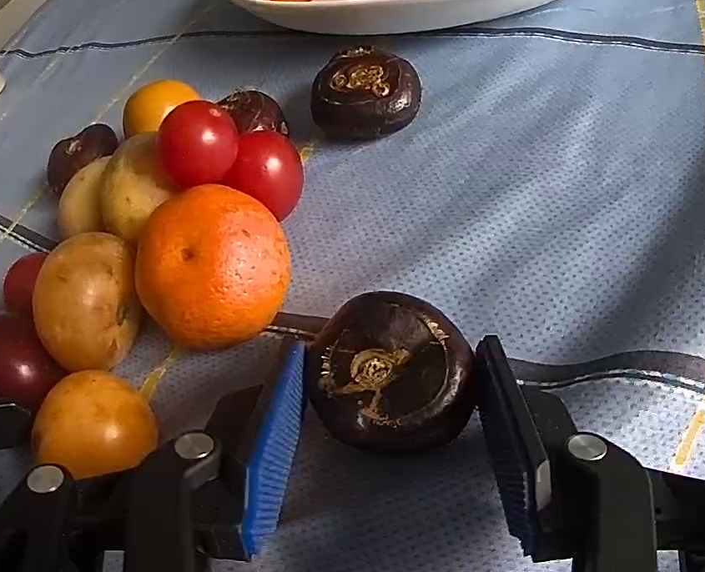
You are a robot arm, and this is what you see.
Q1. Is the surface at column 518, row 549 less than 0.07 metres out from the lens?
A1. no

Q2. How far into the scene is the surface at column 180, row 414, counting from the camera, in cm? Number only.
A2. 14.7

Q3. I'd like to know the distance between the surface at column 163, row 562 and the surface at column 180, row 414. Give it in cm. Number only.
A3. 9.1

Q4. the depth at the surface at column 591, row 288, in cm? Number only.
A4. 13.5

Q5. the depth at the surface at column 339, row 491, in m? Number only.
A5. 0.121

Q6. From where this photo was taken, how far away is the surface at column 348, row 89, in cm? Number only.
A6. 18.2

